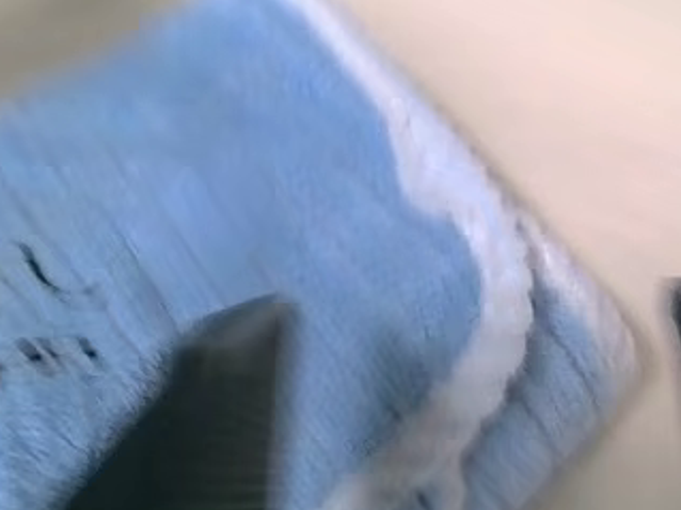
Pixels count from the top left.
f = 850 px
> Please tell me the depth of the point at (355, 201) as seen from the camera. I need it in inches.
7.2 in
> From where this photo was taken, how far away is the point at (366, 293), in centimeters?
16.4 cm
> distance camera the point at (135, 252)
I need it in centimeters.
17.6 cm
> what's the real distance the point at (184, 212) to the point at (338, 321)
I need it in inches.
1.8 in
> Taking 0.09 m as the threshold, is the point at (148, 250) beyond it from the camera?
yes
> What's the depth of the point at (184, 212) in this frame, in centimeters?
18.5 cm
